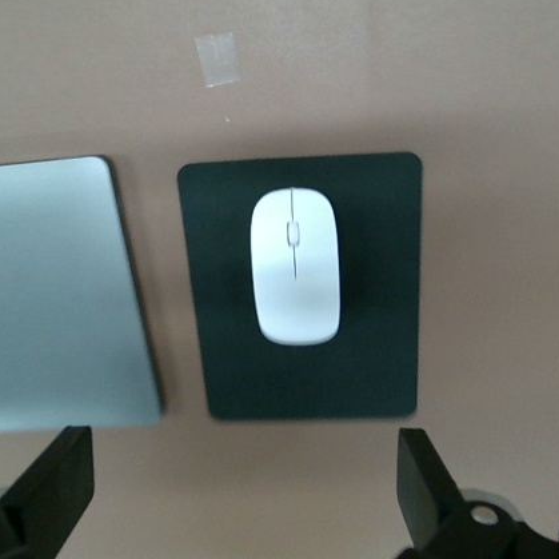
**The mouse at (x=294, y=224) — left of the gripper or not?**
no

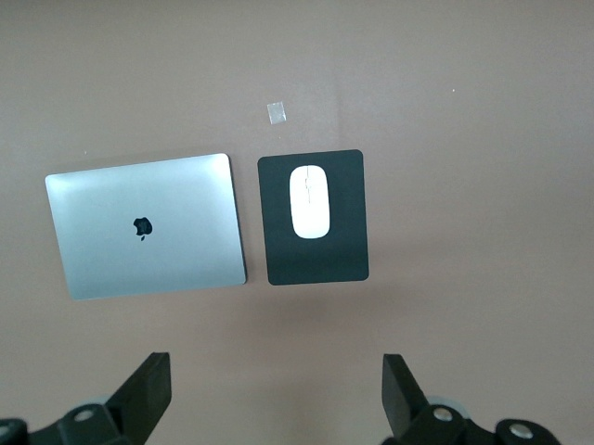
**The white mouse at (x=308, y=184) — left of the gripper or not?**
no

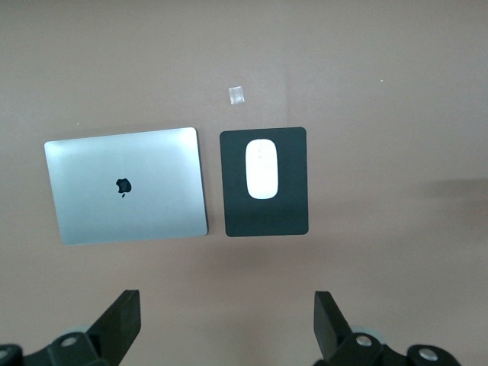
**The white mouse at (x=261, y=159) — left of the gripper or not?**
no

